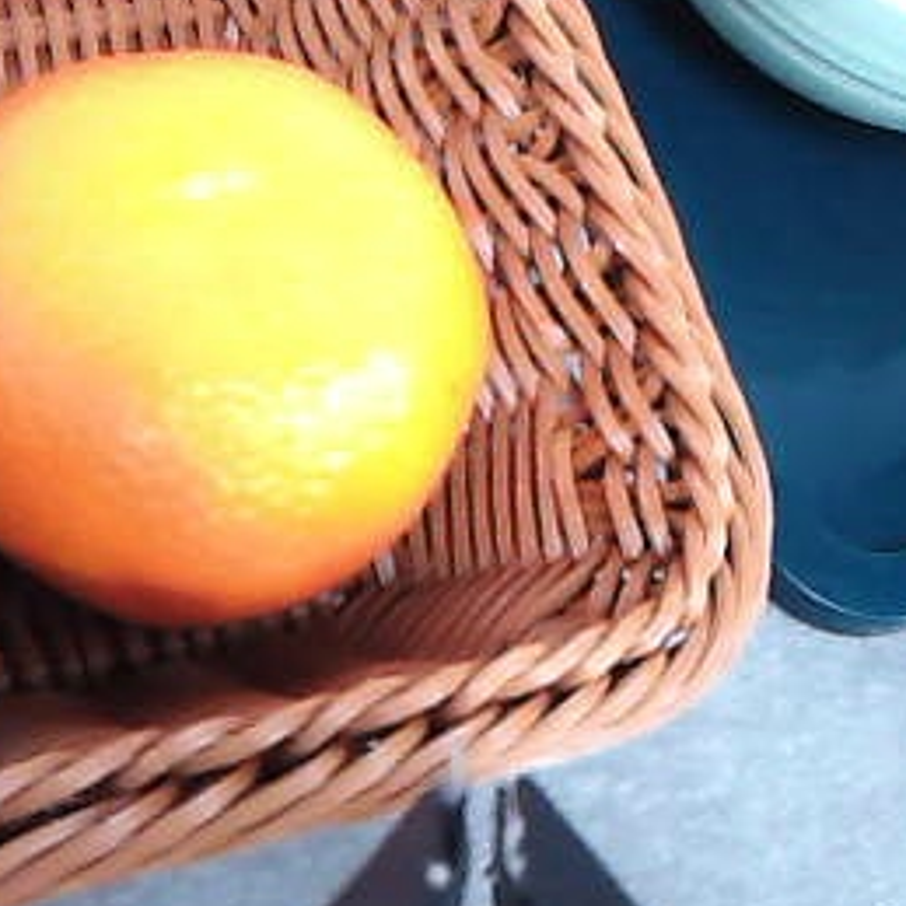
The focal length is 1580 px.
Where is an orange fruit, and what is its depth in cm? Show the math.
Pixel: (190, 320)
Edges: (26, 566), (342, 91)
Apparent size = √((342 − 26)² + (566 − 91)²) = 571 px
Physical size ≈ 7.3 cm
Distance = focal length × physical size / apparent size = 1580 × 7.3 / 571 = 20.2 cm
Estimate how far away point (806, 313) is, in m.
0.30
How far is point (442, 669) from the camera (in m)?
0.19
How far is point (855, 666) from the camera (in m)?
0.28
